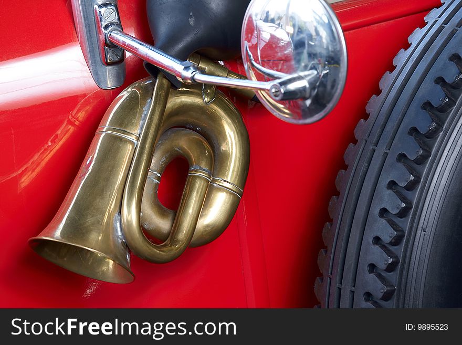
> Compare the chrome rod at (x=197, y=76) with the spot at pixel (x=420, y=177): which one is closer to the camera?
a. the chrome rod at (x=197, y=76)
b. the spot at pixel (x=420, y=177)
a.
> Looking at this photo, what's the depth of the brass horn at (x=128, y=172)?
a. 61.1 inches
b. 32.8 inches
b.
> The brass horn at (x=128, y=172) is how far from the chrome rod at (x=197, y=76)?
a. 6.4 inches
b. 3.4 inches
a.
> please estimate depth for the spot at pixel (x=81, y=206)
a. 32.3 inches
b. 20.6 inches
a.
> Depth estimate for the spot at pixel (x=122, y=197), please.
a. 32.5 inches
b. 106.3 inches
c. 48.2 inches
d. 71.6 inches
a.
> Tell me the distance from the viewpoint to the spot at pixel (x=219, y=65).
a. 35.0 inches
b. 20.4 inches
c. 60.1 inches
a.
